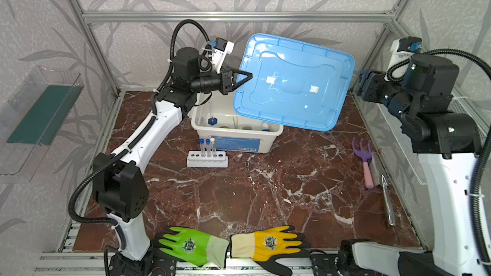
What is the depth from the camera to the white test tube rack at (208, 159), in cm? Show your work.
Opposite edges: (186, 159), (229, 159)
Actual size ≈ 16.3 cm
Apparent size = 229 - 186 = 43 px
Focal length ≈ 250 px
Depth = focal length * actual size / apparent size = 250 * 16.3 / 43 = 94.8 cm
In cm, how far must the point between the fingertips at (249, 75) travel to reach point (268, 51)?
8.5
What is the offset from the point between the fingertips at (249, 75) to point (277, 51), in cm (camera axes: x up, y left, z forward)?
6.6, -7.8, -1.4
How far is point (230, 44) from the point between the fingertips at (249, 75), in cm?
11.2
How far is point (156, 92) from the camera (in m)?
0.645
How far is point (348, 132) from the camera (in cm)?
108.6
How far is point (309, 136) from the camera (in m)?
1.071
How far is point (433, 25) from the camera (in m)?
0.826
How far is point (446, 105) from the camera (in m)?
0.432
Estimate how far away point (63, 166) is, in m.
0.903
